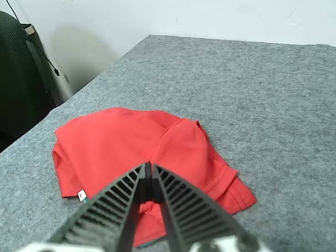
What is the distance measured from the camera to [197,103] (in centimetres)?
39.3

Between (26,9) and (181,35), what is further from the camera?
(26,9)

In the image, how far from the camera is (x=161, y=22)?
23.00 inches

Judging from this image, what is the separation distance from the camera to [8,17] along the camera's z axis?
1.736 ft

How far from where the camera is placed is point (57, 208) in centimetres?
30.5

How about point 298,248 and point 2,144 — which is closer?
point 298,248

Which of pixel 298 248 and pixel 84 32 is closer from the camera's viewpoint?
pixel 298 248

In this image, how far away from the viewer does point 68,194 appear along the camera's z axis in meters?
0.302

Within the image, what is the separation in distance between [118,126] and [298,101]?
9.71 inches

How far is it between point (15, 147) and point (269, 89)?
414 mm

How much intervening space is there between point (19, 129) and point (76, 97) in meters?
0.321

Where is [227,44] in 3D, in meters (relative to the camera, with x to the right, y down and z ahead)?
(0.121, -0.165, 0.508)

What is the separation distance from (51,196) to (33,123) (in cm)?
34.0

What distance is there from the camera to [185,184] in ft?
0.359

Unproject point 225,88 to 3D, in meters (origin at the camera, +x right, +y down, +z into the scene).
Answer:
(0.093, -0.060, 0.404)

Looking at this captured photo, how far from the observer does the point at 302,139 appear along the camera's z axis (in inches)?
11.87

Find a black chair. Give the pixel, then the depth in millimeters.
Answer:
(12, 81), 535 millimeters

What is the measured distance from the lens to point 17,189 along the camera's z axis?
0.341m
